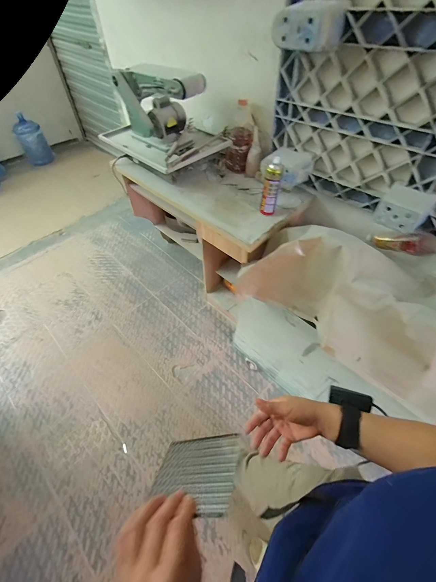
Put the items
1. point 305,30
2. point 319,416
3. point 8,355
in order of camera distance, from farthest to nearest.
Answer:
point 8,355 → point 305,30 → point 319,416

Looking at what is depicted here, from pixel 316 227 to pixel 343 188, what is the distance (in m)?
0.205

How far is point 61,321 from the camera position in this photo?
1.602m

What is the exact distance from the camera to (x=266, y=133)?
1.156m

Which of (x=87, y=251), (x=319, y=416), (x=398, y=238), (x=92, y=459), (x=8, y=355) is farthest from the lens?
(x=87, y=251)

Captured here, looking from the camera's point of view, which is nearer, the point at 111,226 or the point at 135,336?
the point at 135,336

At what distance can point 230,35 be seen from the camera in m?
1.011

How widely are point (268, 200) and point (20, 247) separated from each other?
1964 mm

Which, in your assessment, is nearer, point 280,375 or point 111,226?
point 280,375

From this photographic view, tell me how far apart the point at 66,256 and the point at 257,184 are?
150.1cm

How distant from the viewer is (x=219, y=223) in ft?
3.430

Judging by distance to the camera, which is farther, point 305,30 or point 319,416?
point 305,30

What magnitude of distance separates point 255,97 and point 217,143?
23.7 centimetres

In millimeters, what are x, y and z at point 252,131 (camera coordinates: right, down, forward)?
(156, -713, 1164)

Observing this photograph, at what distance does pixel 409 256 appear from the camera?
92.9cm

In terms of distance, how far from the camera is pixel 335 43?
2.576 feet

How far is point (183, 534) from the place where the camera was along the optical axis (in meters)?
0.275

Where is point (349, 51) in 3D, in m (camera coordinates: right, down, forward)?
(0.389, -0.710, 0.773)

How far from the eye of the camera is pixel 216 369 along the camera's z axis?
4.655ft

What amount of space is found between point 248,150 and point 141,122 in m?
0.492

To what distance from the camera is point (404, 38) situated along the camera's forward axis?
0.676 meters

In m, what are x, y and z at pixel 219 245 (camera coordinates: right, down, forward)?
(0.005, -0.203, 1.172)

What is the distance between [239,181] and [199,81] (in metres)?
0.406
